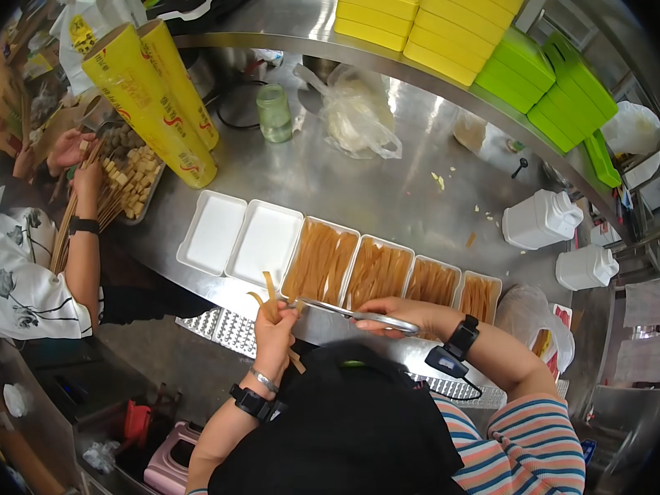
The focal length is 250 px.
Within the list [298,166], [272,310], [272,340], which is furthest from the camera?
[298,166]

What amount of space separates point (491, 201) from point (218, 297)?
0.709m

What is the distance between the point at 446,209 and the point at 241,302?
0.510 meters

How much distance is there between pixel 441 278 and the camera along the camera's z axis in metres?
0.506

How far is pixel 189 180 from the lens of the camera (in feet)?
1.592

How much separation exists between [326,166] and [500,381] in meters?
0.544

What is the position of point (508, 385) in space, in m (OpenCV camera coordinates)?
(0.263, 0.201, 0.260)

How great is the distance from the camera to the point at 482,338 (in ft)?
0.996

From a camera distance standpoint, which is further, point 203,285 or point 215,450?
point 203,285

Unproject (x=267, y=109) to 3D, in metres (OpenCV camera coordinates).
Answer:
(-0.127, -0.285, 0.457)

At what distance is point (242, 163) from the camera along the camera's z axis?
0.552 metres

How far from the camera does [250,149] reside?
1.829ft

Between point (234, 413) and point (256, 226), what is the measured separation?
1.181ft

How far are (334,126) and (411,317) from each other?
1.315 feet

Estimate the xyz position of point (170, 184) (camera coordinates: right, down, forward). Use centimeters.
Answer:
(-39.2, -15.5, 52.3)

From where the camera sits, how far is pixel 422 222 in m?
0.547

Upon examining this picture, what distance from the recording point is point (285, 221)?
513 mm

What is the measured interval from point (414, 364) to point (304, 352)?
0.775ft

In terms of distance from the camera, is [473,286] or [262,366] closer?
[262,366]

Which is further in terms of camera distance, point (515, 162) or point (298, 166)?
point (515, 162)

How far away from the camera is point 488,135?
63.0cm

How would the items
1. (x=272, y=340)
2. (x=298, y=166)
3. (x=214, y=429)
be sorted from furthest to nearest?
(x=298, y=166) → (x=272, y=340) → (x=214, y=429)

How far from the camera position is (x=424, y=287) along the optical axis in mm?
498
